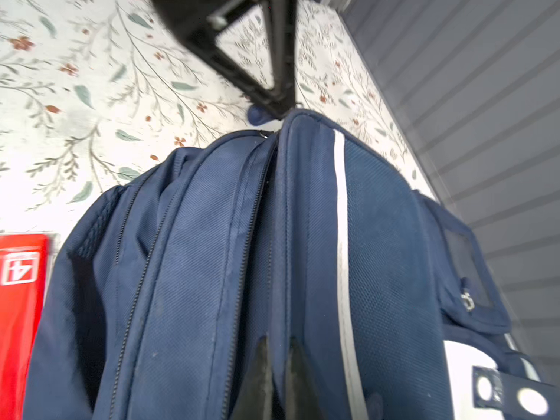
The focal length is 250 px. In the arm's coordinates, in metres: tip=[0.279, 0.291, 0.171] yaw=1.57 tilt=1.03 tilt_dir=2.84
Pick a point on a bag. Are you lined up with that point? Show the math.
Bag: at (279, 301)
Going straight down, the gripper lands at: (277, 351)
Error right in the picture ≈ -0.004 m
Error up in the picture ≈ 0.015 m
Picture right, in the arm's axes = (cos(yaw), sin(yaw)) = (cos(1.57), sin(1.57)) = (0.001, 1.000)
Picture up, in the arm's axes = (-sin(yaw), cos(yaw)) = (-1.000, 0.001)
Move = error right × picture right + error up × picture up = -0.004 × (0.001, 1.000) + 0.015 × (-1.000, 0.001) = (-0.015, -0.004) m
Goal = tip + move = (0.279, 0.291) + (-0.015, -0.004) = (0.264, 0.287) m
Length of the move = √((-0.015)² + (-0.004)²) = 0.016 m
Lined up (within 0.02 m)? 0.016 < 0.02, so yes
